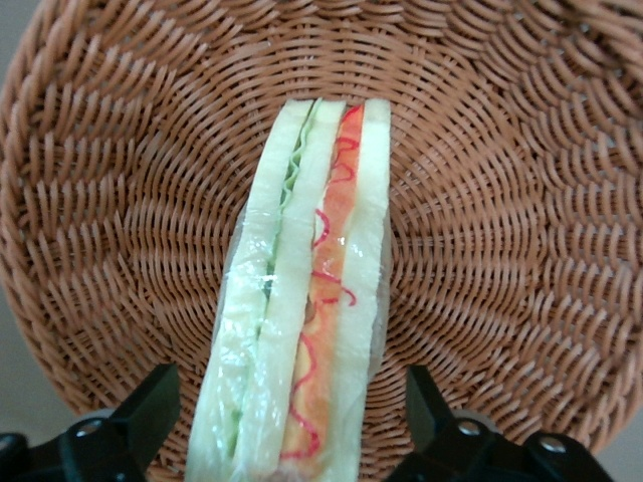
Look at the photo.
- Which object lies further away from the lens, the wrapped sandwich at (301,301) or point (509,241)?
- Point (509,241) sits farther back.
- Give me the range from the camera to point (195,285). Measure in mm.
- It's roughly 216 mm from the lens.
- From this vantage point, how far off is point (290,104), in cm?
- It's roughly 16.5 cm from the lens.
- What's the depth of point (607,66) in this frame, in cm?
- 13.8 cm or so.
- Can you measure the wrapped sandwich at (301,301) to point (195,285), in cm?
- It's about 11.5 cm.
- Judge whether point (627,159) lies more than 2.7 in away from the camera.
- Yes.
